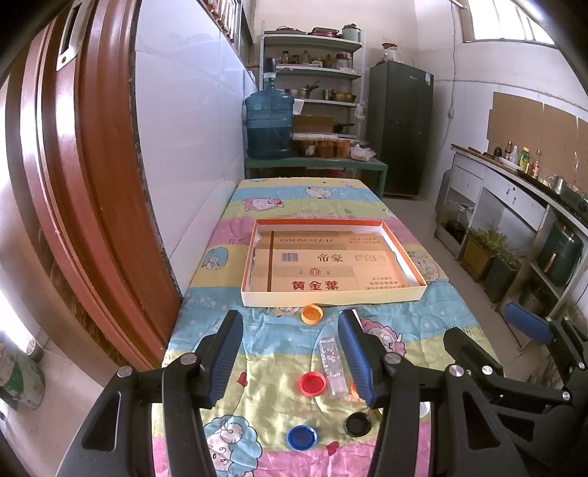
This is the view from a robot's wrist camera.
[request] Estimate how far the spot at (418,203) lies from the shallow box at pixel (332,266) in the physical scene. (in mm)
[reply] 2243 millimeters
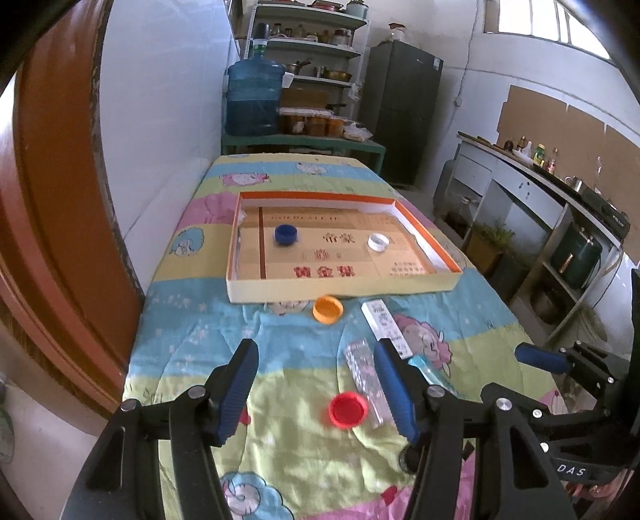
[request] Estimate how far the spot at (398,91) lies from the spot at (402,126) in the physical scene. (in mm)
[reply] 351 millimeters
